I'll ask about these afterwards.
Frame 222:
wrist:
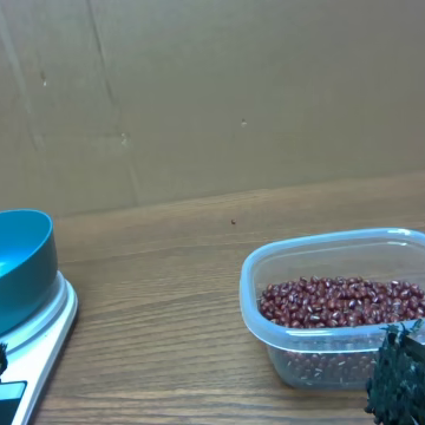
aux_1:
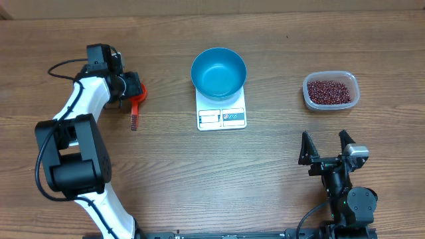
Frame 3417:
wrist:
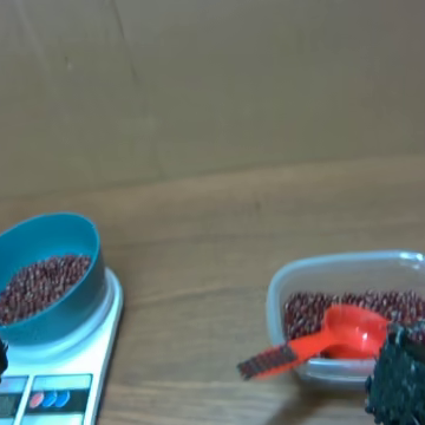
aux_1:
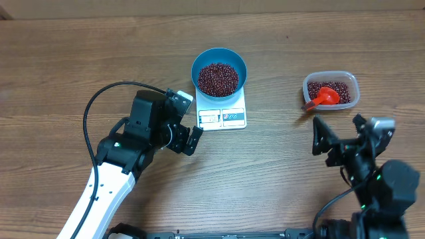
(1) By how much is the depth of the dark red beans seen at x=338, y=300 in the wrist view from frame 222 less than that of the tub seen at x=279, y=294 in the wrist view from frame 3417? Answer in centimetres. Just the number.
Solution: 5.9
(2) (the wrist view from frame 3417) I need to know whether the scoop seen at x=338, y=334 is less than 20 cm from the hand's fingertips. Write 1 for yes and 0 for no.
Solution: 0
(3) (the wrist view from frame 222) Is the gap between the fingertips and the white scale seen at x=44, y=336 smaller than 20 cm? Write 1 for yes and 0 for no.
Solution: 0
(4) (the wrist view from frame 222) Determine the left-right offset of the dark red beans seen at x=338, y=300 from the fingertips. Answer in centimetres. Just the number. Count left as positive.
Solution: -11.2
